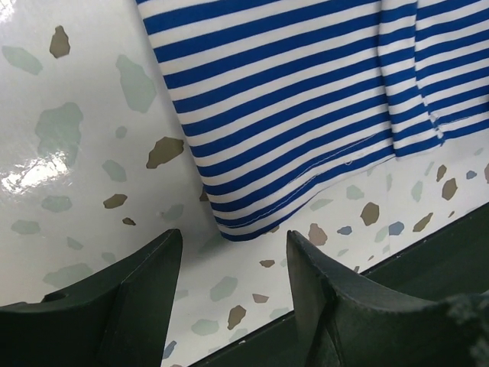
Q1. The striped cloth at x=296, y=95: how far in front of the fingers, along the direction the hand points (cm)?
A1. 4.0 cm

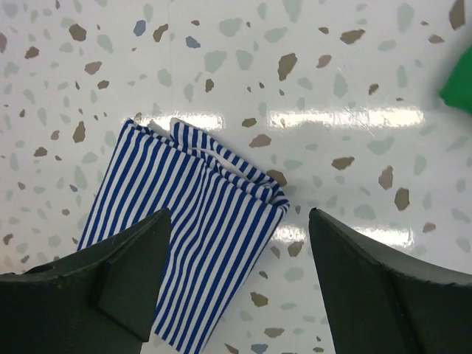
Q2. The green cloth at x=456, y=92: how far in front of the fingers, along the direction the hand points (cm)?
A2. 10.2 cm

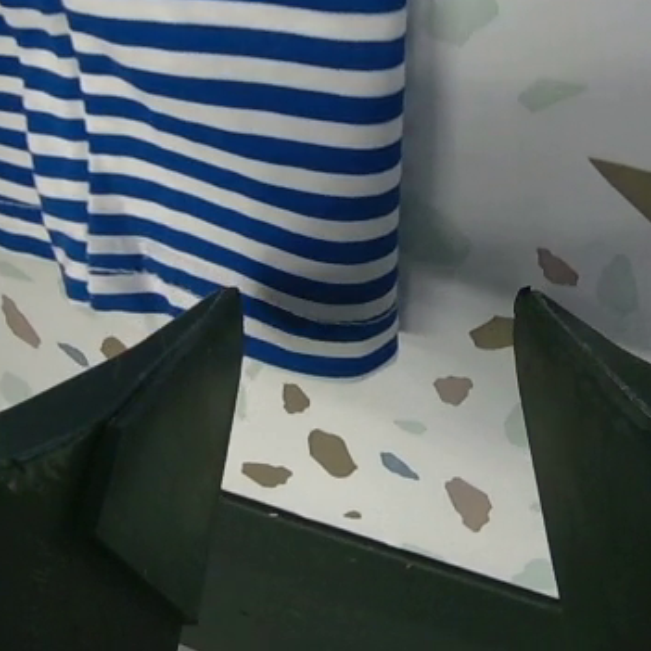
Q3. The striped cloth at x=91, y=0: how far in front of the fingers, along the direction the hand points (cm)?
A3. 3.8 cm

